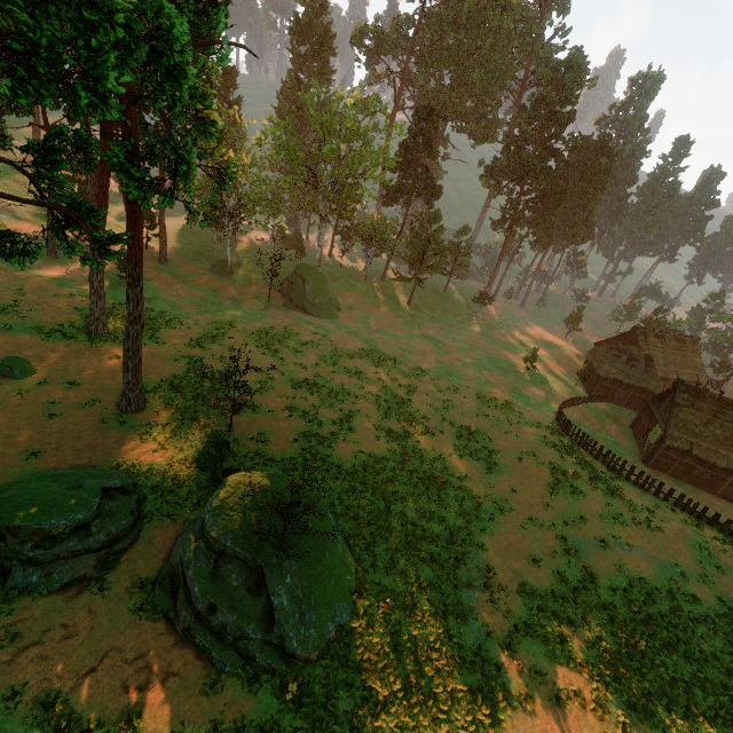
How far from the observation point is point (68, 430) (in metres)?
19.5

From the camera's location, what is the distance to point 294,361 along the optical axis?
3291cm

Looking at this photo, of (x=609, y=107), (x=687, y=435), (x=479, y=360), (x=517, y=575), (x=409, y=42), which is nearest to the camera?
(x=517, y=575)

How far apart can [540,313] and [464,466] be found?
58781 mm

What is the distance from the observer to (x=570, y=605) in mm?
17625

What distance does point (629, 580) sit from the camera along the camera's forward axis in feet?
64.0

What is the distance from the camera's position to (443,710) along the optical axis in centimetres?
1310

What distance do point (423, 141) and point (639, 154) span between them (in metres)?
55.1

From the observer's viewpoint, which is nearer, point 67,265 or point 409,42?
point 67,265

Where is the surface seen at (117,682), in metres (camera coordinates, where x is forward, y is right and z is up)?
(11.47, -7.80, -9.87)

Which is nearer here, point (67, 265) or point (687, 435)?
point (687, 435)

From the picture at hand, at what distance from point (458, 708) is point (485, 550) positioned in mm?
7628

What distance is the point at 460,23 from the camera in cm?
5462

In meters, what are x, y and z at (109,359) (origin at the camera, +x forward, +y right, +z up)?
(25.66, -18.00, 0.52)

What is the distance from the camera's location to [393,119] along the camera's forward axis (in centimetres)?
6375

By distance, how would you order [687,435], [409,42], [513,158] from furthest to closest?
[409,42], [513,158], [687,435]

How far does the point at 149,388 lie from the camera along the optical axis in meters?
24.3

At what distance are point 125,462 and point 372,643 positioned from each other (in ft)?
48.1

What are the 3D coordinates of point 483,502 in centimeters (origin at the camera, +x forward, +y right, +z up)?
(2316, 742, -858)

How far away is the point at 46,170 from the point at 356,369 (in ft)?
84.7

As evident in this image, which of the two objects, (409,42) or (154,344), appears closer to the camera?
(154,344)

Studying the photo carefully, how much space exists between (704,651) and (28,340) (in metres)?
41.8

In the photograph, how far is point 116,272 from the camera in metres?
39.5
